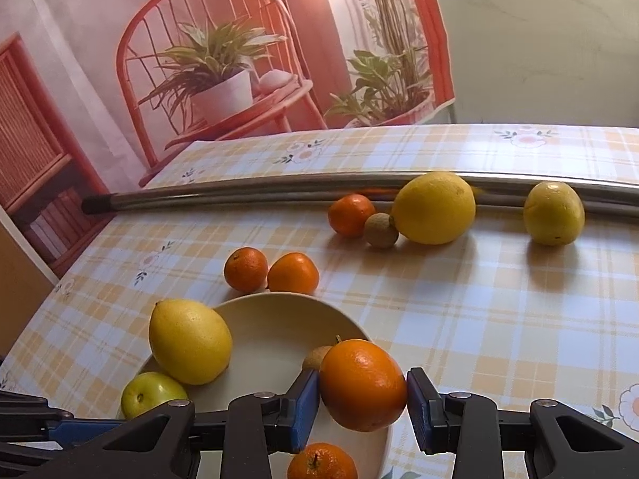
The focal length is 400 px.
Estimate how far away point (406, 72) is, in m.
1.01
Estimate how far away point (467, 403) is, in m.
0.09
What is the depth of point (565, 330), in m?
0.23
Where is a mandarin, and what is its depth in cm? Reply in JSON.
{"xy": [362, 386], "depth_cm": 12.7}
